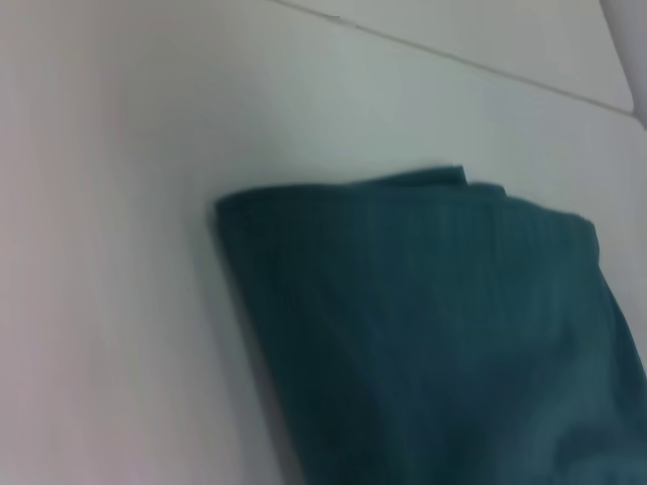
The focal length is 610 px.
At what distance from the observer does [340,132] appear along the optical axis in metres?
0.343

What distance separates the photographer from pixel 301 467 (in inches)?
10.32

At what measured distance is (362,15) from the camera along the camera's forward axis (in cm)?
39.4

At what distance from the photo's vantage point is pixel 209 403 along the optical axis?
23.9 cm

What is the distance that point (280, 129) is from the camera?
31.3 cm

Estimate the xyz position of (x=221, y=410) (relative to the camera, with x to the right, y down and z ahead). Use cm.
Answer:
(-3.7, 6.5, 24.2)

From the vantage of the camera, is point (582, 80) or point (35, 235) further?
point (582, 80)

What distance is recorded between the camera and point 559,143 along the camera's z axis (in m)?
0.527

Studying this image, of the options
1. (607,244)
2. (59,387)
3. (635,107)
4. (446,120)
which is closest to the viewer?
(59,387)

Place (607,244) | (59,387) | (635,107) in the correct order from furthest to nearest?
(635,107) > (607,244) > (59,387)

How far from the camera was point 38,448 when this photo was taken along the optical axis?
0.196 m

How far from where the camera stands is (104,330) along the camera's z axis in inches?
8.74

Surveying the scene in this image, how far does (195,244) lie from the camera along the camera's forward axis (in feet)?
0.847

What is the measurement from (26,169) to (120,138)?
1.62 inches

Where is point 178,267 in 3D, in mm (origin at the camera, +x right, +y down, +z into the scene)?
(-56, 9, 249)

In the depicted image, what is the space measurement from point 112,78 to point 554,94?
1.390 feet

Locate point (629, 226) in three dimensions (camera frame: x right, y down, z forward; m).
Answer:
(0.285, -0.017, 0.568)

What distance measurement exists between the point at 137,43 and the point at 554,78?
1.379ft

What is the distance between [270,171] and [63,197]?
10.2 centimetres

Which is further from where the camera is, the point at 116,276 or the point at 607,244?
the point at 607,244

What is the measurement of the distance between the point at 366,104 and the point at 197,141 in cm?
12.8

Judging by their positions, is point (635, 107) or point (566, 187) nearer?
point (566, 187)

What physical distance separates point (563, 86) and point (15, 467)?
54.1 centimetres
